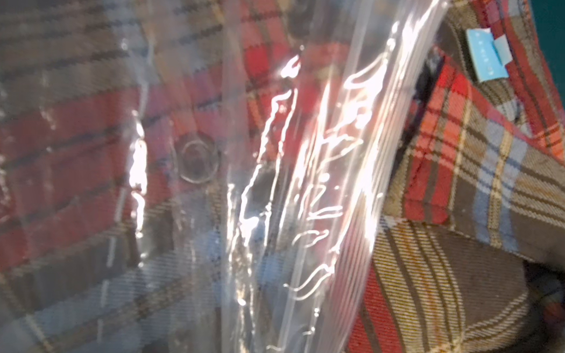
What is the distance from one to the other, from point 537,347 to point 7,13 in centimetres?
19.6

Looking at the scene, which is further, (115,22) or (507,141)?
(507,141)

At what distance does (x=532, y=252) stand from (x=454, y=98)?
6.5 cm

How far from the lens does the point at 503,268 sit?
0.441 ft

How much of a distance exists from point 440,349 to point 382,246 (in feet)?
0.133

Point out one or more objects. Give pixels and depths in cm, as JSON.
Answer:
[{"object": "red-and-brown plaid shirt", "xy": [463, 280], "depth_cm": 12.9}]

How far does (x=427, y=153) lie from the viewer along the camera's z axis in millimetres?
125

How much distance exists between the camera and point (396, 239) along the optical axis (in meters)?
0.123

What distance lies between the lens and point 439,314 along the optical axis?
0.124 metres

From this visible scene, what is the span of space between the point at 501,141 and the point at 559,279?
0.209ft

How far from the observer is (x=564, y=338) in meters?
0.134

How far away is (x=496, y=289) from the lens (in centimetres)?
13.3

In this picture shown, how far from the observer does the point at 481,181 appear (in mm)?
129

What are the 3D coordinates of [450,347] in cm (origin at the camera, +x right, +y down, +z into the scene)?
(5.9, 5.7, 12.5)

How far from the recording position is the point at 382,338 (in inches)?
4.69

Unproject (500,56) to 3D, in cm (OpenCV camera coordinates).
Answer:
(9.4, -4.8, 16.2)
